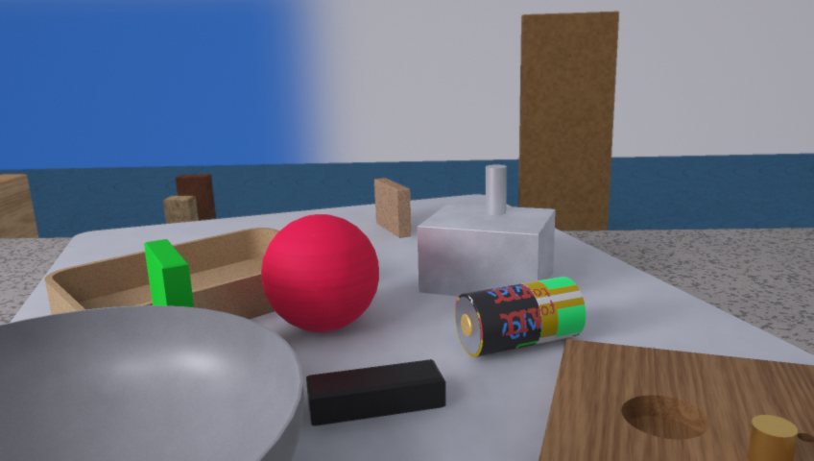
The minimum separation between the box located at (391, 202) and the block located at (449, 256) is 7.7 centimeters.
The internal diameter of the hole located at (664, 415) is 3.2 centimeters.
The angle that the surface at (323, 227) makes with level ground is 24°.
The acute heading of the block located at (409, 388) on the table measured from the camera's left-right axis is 12°.
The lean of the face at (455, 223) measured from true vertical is 90°.
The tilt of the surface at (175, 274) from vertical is 0°.
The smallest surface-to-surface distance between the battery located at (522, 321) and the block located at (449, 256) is 2.8 centimeters.
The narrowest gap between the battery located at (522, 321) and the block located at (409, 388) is 3.0 centimeters.
